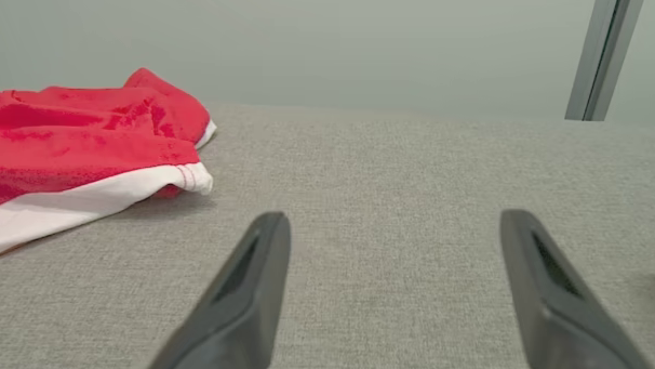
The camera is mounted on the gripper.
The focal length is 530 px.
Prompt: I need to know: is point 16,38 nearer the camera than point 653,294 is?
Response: no

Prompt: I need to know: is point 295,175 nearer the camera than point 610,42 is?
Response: yes

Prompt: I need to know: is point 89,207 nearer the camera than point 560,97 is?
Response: yes

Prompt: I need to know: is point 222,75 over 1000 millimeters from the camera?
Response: no

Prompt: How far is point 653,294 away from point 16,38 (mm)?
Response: 850 millimeters

